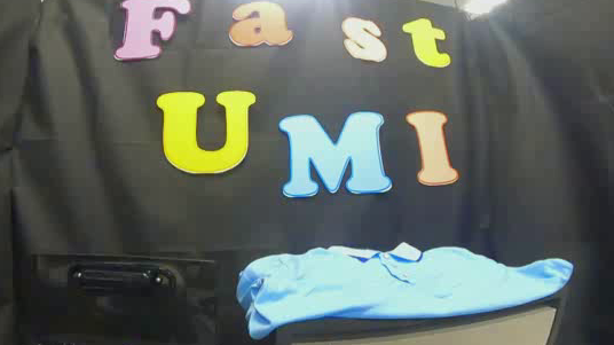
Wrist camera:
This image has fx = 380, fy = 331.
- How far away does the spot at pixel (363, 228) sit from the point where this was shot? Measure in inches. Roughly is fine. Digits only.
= 46
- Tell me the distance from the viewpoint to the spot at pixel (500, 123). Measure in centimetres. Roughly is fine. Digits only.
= 127
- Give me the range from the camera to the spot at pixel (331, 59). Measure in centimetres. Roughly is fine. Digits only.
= 130
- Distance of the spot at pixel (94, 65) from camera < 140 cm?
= Yep.
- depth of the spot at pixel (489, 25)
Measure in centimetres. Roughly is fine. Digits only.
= 136
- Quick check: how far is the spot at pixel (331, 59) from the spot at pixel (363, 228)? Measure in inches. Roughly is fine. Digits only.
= 27
